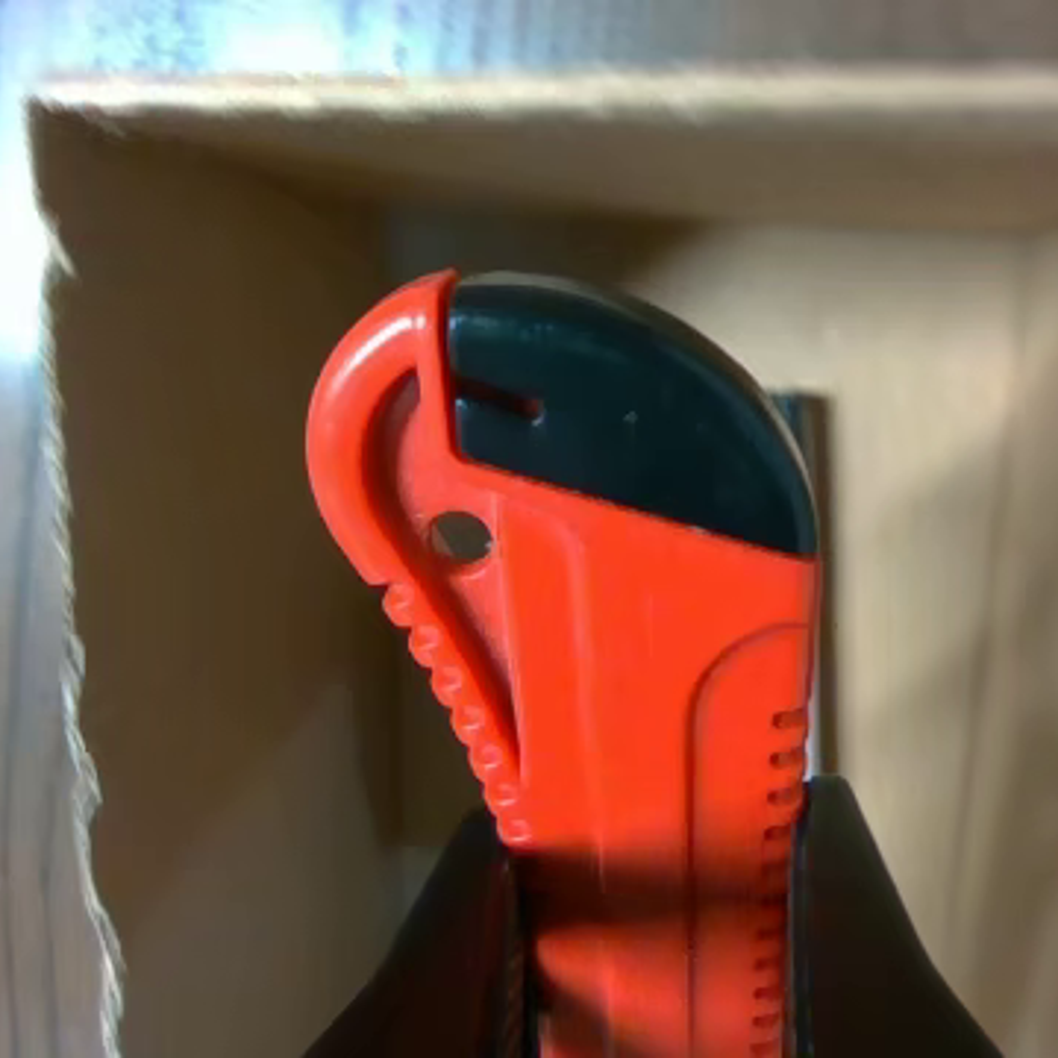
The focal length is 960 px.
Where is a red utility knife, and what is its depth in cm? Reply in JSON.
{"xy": [527, 409], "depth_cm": 6.7}
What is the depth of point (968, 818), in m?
0.214
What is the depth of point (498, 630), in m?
0.073
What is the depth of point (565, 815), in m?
0.074
